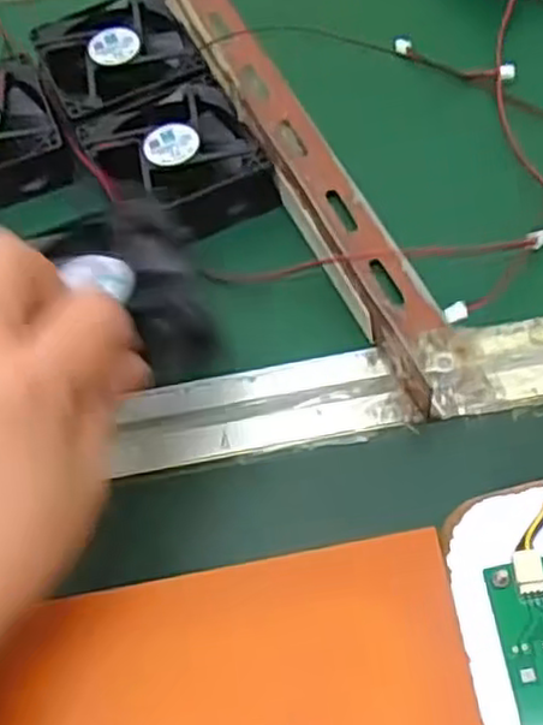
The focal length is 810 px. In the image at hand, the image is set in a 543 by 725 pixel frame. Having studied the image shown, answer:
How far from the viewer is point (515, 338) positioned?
37.9 centimetres

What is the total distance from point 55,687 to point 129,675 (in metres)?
0.026

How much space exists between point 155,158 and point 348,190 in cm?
9.9

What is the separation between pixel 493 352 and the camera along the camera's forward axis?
37.6 cm

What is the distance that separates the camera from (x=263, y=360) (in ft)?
1.506

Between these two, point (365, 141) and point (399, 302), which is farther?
point (365, 141)

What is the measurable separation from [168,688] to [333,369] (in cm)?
16.3

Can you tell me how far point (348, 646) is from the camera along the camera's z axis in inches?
11.73

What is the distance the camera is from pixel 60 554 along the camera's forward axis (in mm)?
280

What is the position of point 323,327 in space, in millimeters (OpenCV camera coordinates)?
(30, -18, 461)

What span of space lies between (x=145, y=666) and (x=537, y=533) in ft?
0.523

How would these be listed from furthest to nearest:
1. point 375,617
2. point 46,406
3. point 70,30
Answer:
1. point 70,30
2. point 375,617
3. point 46,406

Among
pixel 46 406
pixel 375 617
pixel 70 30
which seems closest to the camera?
pixel 46 406

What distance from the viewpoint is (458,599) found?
0.301 meters

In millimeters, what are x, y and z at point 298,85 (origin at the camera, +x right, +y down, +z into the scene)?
(20, -181, 577)

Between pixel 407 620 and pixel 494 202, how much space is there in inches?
13.72

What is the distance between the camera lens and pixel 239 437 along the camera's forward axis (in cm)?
37.4

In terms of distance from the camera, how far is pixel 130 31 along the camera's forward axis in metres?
0.494

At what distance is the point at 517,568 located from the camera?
11.77 inches

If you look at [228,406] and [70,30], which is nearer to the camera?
[228,406]

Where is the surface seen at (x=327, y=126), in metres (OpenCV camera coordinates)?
(0.040, -0.158, 0.587)

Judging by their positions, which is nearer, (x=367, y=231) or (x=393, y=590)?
(x=393, y=590)

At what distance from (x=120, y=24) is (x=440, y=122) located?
20.5cm
